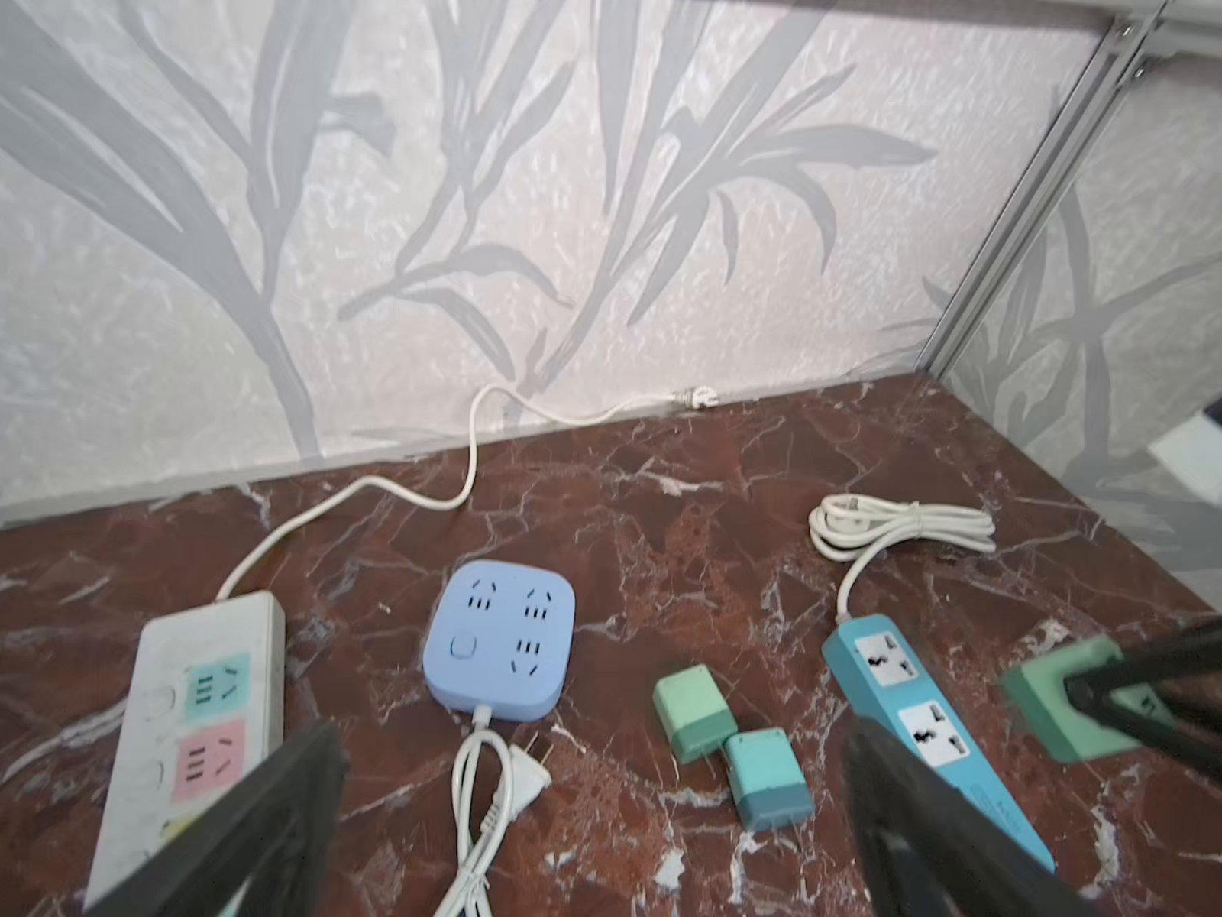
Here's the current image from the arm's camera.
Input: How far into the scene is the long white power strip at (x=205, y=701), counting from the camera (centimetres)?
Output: About 31.7 centimetres
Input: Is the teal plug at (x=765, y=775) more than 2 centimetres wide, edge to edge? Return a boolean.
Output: True
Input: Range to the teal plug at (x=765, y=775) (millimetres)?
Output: About 319 millimetres
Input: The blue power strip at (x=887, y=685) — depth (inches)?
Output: About 14.3 inches
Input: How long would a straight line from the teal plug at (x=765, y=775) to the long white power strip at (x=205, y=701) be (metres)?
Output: About 0.349 metres
